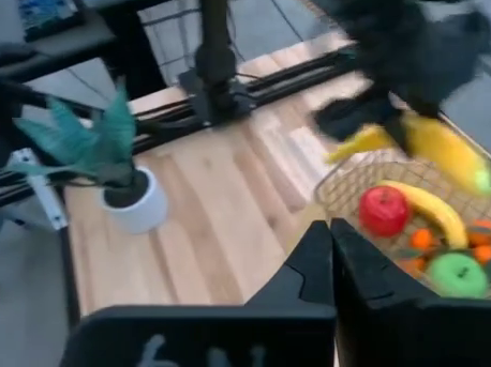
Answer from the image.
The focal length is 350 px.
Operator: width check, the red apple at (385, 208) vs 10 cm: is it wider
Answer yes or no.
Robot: no
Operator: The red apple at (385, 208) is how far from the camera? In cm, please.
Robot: 54.2
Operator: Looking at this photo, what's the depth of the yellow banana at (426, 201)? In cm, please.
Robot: 57.5
